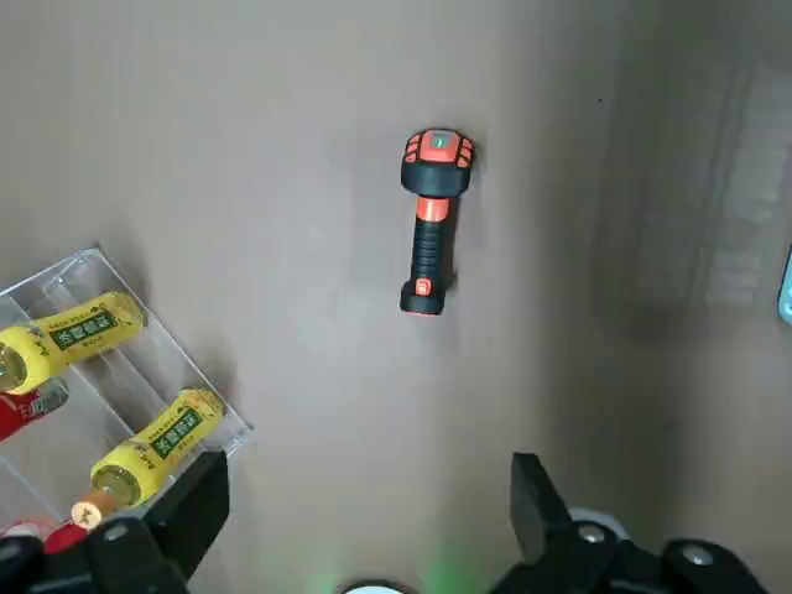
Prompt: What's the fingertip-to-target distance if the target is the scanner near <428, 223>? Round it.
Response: 36 cm

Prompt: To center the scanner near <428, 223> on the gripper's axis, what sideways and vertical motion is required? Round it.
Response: right: 3 cm, up: 9 cm

